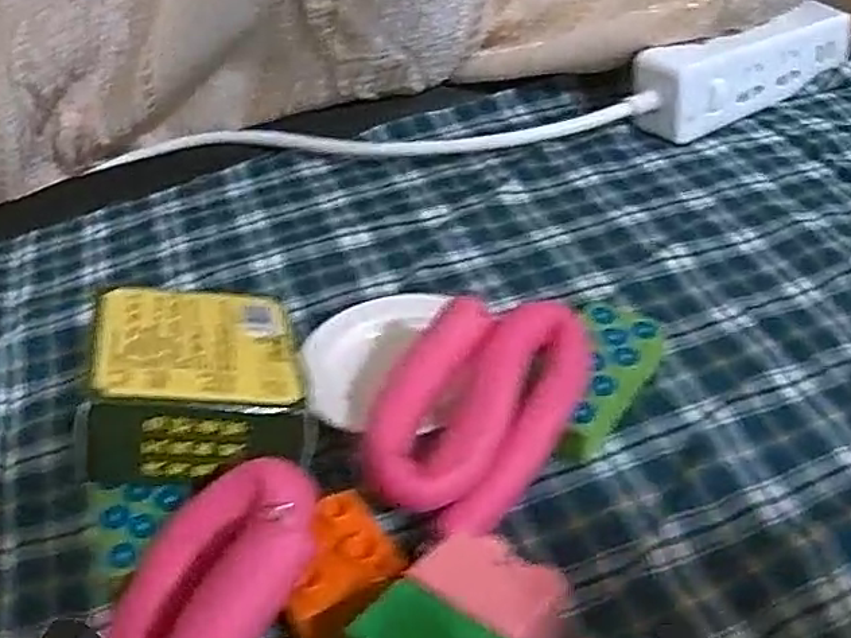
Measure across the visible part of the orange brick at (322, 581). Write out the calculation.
Physical span ≈ 3.7 cm
Endpoints: (285, 627), (375, 519)
Apparent span = √((375 − 285)² + (627 − 519)²) = 141 px
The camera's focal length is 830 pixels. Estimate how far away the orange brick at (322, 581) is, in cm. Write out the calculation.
Distance from the camera = focal length × physical span / apparent span = 830 × 3.7 / 141 = 21.8 cm
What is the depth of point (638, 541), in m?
0.220
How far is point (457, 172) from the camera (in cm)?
38.6
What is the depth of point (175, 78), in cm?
39.6
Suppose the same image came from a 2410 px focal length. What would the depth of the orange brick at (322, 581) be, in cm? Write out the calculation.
Distance from the camera = focal length × physical span / apparent span = 2410 × 3.7 / 141 = 63.2 cm
